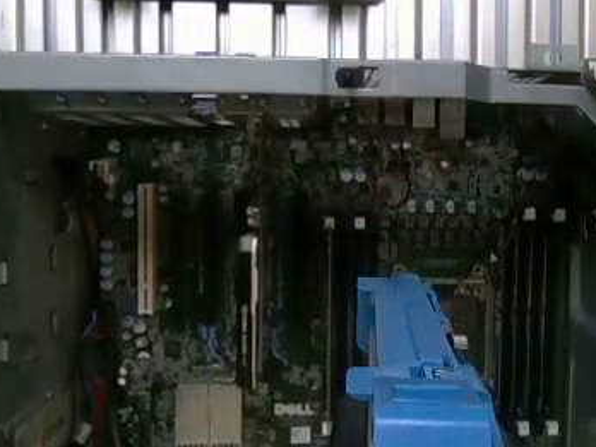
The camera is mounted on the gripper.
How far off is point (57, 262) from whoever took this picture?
41.8 cm.
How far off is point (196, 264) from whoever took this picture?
47.1 cm.
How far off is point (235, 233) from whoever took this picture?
46.9 cm.
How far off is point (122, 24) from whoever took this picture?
47.8 cm.
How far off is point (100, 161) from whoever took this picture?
45.7 cm.
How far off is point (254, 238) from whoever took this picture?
40.5 cm.
